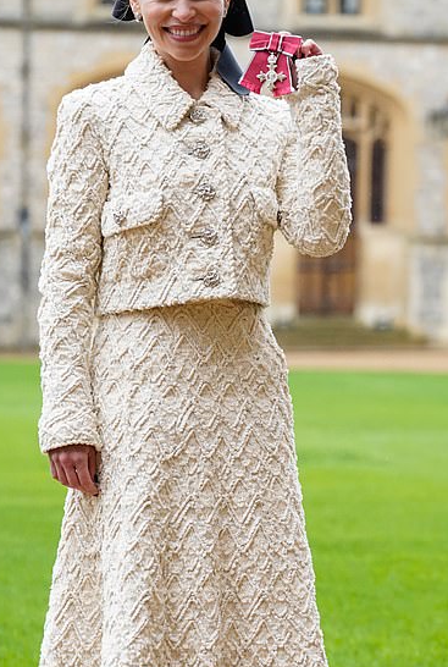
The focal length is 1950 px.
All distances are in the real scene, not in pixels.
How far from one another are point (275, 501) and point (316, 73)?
86 cm

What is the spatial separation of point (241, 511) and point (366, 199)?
99.0 ft

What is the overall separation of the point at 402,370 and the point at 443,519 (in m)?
15.1

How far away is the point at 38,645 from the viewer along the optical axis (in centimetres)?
678

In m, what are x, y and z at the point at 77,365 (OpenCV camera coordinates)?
(-0.29, 0.06, 3.85)

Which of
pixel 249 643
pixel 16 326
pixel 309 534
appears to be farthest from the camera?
pixel 16 326

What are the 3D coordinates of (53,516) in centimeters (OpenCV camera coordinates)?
(-90, 96, 1027)

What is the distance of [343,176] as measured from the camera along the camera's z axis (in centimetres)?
396

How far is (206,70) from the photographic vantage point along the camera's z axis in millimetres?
4029

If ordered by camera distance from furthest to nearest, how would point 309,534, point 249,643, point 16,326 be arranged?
1. point 16,326
2. point 309,534
3. point 249,643

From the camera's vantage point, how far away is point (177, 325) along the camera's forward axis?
12.7ft

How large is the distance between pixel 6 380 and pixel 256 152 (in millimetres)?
18319

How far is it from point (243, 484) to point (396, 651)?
3.04 meters

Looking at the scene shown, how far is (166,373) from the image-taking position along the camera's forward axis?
3835 millimetres

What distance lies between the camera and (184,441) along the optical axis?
3808 mm

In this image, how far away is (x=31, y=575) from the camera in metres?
8.26

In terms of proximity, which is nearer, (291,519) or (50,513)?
(291,519)

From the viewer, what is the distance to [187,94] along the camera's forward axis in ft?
13.0

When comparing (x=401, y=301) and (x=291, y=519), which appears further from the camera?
(x=401, y=301)

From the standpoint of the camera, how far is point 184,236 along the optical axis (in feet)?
12.7

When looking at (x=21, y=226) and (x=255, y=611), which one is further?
(x=21, y=226)

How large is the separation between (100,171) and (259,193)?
0.32 meters

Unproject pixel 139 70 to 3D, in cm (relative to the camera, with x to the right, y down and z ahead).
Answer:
(-17, -53, 398)
